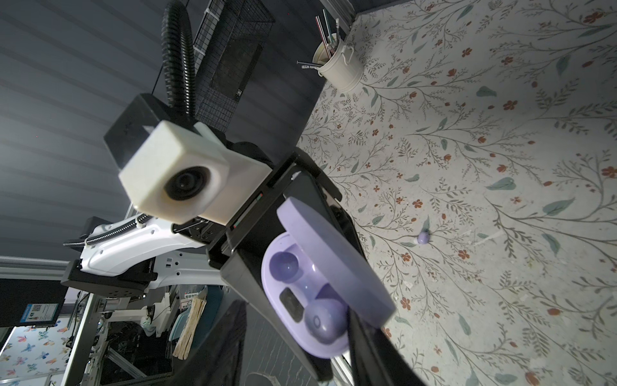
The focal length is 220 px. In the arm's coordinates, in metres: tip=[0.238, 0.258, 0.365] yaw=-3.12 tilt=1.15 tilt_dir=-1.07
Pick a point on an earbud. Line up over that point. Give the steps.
Earbud: at (324, 311)
Where the gripper would land: (308, 313)
Offset right in the picture ~ 0.008 m
Offset up in the picture ~ 0.001 m
Picture right, in the arm's axes = (cos(yaw), sin(yaw)) = (cos(-3.12), sin(-3.12)) = (-1.000, -0.022)
Picture up, in the arm's axes = (-sin(yaw), cos(yaw)) = (0.022, -1.000)
Move = offset right * picture right + offset up * picture up = 0.008 * (-1.000, -0.022) + 0.001 * (0.022, -1.000) = (-0.008, -0.001) m
Target = tip + move = (0.238, 0.258) + (-0.008, -0.001) = (0.230, 0.257) m
Distance to move = sqrt((-0.008)**2 + (-0.001)**2) = 0.008 m
Lined up before moving (within 0.02 m)? 0.008 < 0.02, so yes
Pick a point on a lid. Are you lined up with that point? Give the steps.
Lid: at (350, 275)
Where the gripper would land: (308, 313)
Offset right in the picture ~ 0.029 m
Offset up in the picture ~ 0.012 m
Picture right, in the arm's axes = (cos(yaw), sin(yaw)) = (cos(-3.12), sin(-3.12)) = (-1.000, -0.022)
Picture up, in the arm's axes = (-sin(yaw), cos(yaw)) = (0.022, -1.000)
Move = offset right * picture right + offset up * picture up = 0.029 * (-1.000, -0.022) + 0.012 * (0.022, -1.000) = (-0.029, -0.013) m
Target = tip + move = (0.238, 0.258) + (-0.029, -0.013) = (0.209, 0.245) m
Distance to move = sqrt((-0.029)**2 + (-0.013)**2) = 0.032 m
Lined up (within 0.02 m)? 0.032 >= 0.02, so no
